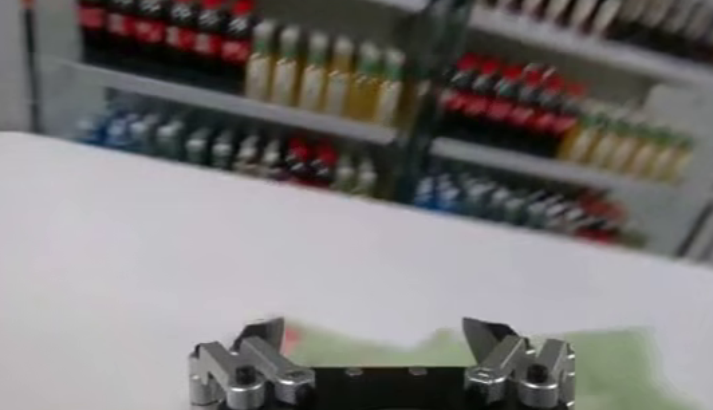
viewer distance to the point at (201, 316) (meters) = 0.318
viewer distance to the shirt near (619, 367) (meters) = 0.371
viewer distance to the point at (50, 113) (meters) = 1.107
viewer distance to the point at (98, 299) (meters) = 0.308
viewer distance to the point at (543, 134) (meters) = 1.329
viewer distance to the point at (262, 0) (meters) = 1.371
